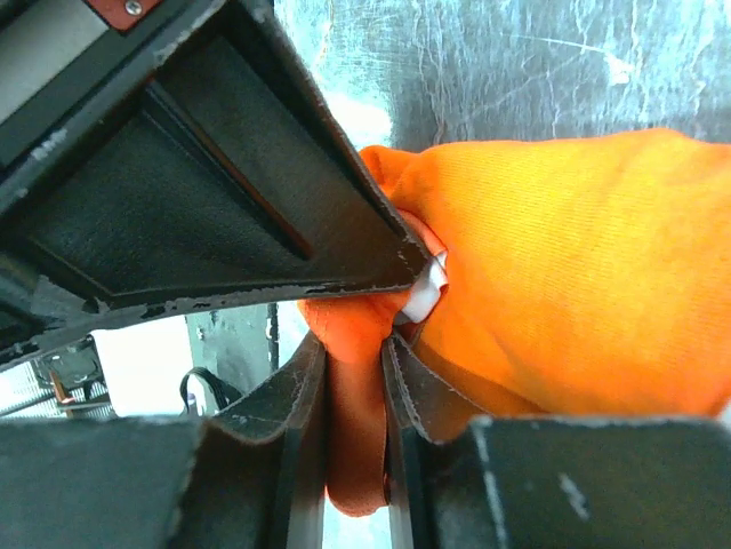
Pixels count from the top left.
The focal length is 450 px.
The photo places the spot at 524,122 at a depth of ten centimetres.
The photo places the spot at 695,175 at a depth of eight centimetres.
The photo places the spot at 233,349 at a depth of twenty-seven centimetres.
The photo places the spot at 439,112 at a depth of twelve centimetres.
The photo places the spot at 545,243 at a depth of ten centimetres.
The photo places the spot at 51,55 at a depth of seven centimetres.
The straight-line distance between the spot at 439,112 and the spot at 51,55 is nine centimetres.
